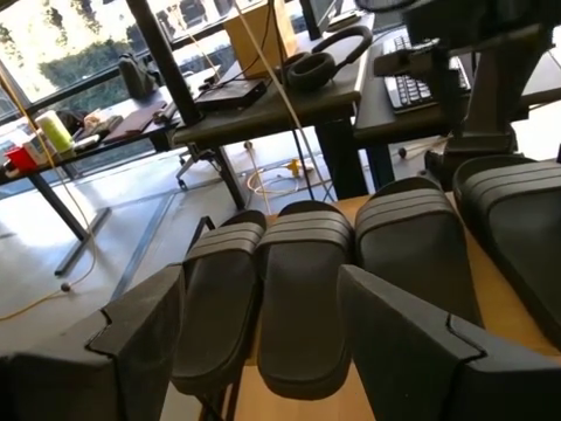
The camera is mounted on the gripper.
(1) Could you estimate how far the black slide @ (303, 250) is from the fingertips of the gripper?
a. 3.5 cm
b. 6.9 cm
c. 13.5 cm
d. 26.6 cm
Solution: d. 26.6 cm
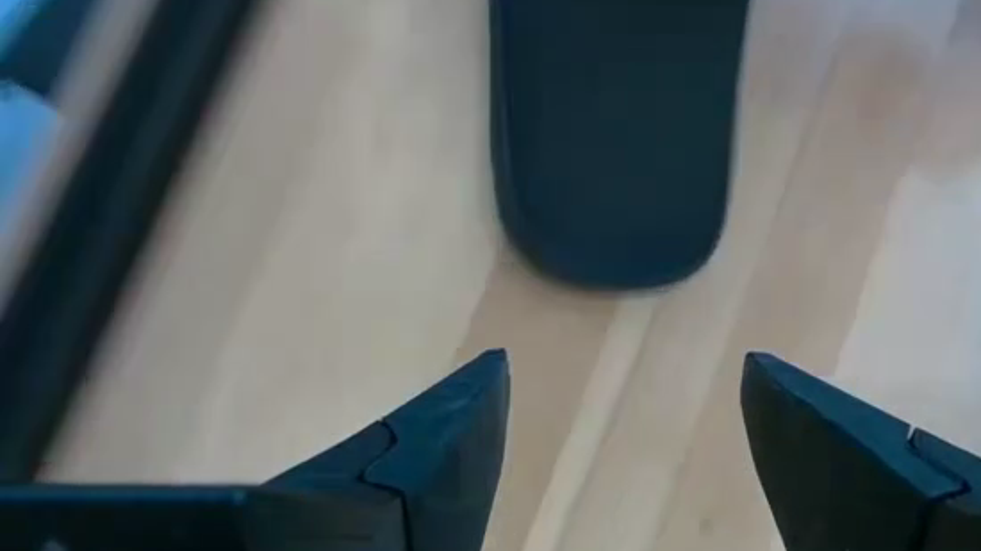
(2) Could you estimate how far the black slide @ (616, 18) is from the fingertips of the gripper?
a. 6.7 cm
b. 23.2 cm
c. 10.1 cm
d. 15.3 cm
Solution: d. 15.3 cm
